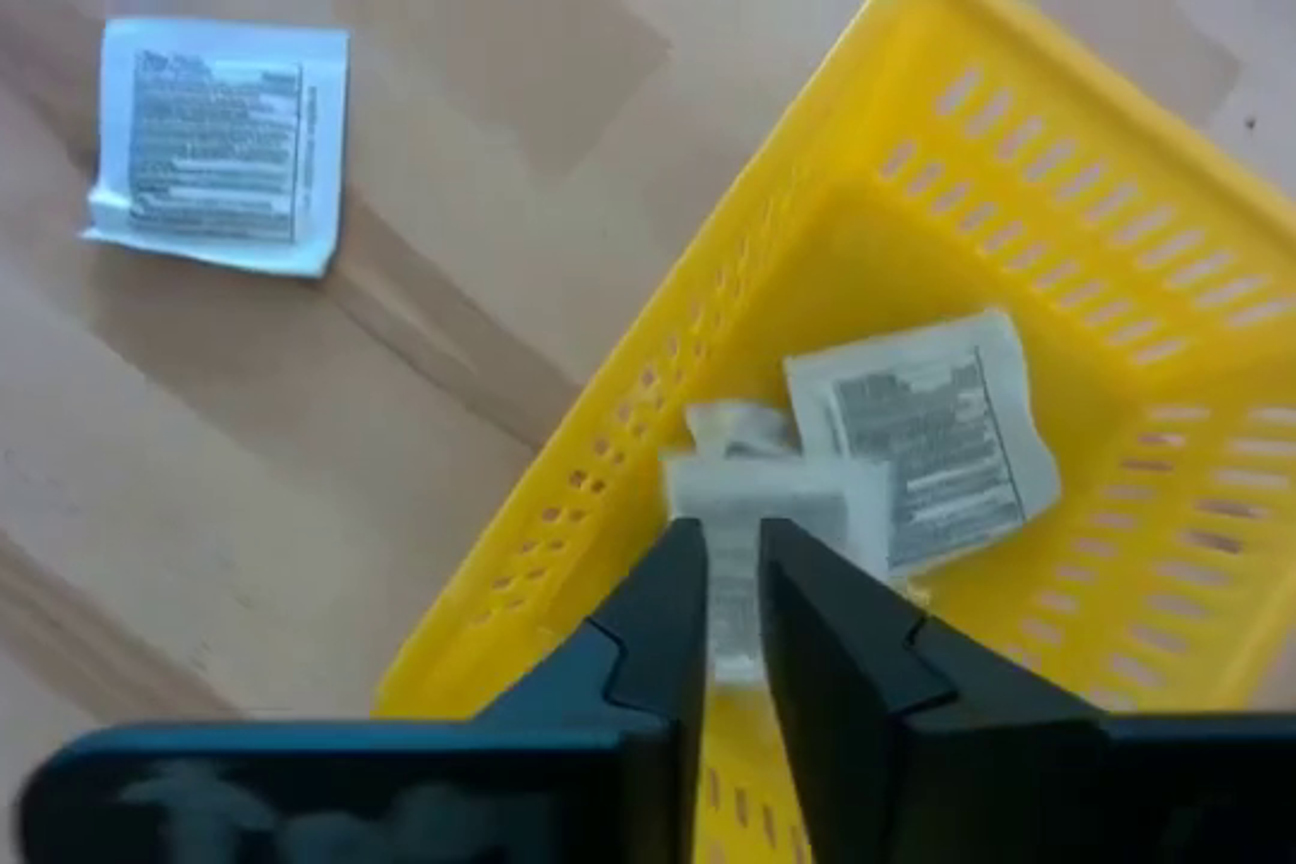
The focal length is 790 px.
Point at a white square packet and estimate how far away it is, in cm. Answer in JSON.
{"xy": [930, 433], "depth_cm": 16.7}
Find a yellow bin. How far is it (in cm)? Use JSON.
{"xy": [1158, 289], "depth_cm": 15.5}
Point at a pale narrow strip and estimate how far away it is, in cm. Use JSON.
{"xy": [738, 490], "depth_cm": 15.4}
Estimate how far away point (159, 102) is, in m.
0.168
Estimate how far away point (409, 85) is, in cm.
17.5
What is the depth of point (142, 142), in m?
0.167
